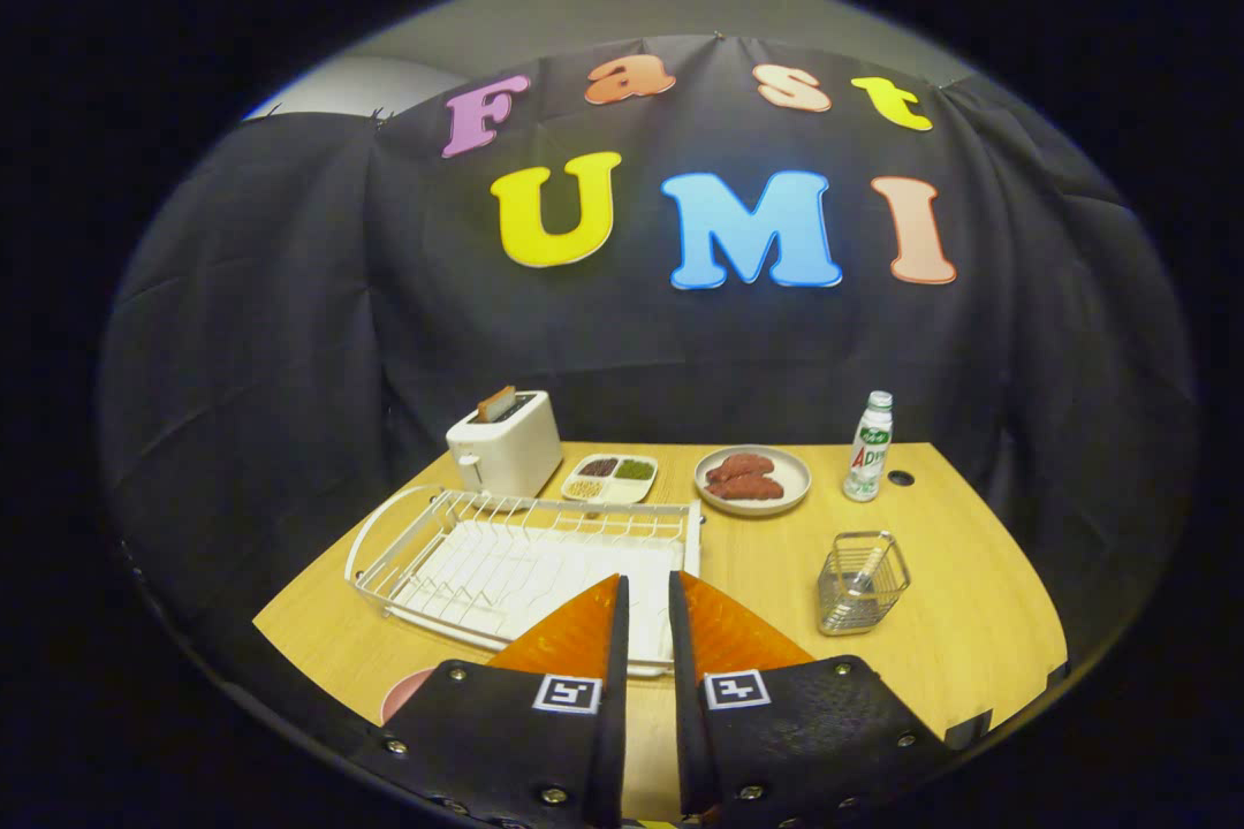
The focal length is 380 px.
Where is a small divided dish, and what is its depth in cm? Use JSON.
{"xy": [611, 478], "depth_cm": 66.7}
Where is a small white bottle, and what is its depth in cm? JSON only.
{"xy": [870, 446], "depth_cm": 51.0}
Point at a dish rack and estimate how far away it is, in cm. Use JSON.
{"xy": [524, 564], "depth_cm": 45.5}
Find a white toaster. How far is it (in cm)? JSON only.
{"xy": [505, 446], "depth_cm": 56.7}
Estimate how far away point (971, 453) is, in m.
0.76
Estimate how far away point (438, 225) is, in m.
0.71
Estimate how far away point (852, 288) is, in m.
0.67
